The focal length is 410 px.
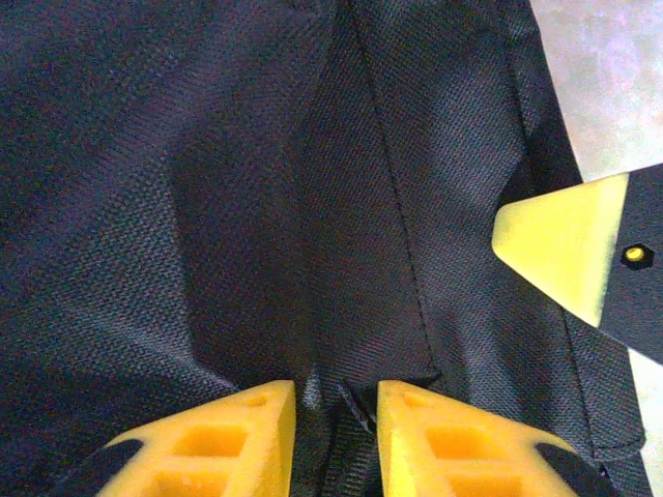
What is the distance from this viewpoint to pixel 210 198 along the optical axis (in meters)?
0.084

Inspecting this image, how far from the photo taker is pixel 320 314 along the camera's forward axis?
0.102 metres

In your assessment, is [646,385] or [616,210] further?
[646,385]

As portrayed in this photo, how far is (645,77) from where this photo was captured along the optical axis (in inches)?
9.82

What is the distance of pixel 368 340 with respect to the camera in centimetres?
10.8

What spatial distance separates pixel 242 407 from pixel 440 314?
6.5 cm

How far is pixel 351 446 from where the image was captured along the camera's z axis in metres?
0.103

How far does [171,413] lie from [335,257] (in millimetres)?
51

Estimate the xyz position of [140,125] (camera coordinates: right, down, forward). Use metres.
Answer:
(-0.037, -0.024, 0.078)

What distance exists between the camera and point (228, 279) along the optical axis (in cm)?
8.6

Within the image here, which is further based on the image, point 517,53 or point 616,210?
point 517,53

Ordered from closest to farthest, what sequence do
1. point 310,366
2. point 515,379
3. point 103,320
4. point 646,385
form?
point 103,320, point 310,366, point 515,379, point 646,385

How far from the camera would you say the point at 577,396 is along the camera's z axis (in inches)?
4.65

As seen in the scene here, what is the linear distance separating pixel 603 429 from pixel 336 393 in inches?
3.18

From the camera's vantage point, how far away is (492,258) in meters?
0.121

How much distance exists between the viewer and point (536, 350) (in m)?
0.120

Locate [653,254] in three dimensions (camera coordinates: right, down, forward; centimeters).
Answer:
(6.8, 0.1, 8.6)

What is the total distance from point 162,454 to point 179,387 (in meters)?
0.023

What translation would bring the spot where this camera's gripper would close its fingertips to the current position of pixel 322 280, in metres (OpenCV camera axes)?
(-0.003, -0.022, 0.007)

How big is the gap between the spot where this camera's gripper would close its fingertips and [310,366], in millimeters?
7

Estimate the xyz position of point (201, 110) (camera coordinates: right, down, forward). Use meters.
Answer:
(-0.026, -0.028, 0.081)

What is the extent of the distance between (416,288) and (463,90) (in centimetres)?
5.7

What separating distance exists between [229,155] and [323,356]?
53 mm

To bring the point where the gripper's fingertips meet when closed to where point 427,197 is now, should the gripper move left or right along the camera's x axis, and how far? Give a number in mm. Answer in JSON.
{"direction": "right", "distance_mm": 26}

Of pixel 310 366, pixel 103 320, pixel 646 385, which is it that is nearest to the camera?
pixel 103 320

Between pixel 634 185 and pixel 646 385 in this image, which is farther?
pixel 646 385

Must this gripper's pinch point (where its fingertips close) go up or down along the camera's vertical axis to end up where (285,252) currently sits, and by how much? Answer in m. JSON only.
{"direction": "up", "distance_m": 0.029}
